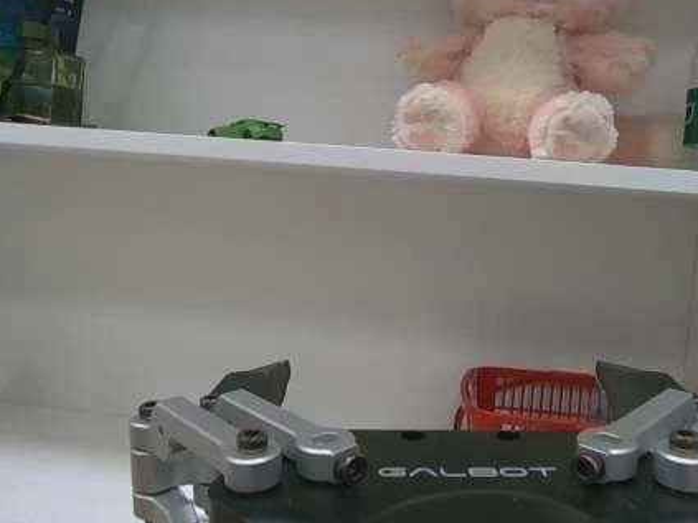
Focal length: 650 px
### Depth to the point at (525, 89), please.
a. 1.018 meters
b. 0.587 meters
b. 0.587 meters

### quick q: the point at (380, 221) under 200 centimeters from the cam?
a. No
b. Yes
b. Yes

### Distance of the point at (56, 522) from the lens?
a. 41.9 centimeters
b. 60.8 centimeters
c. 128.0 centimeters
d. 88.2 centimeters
b. 60.8 centimeters

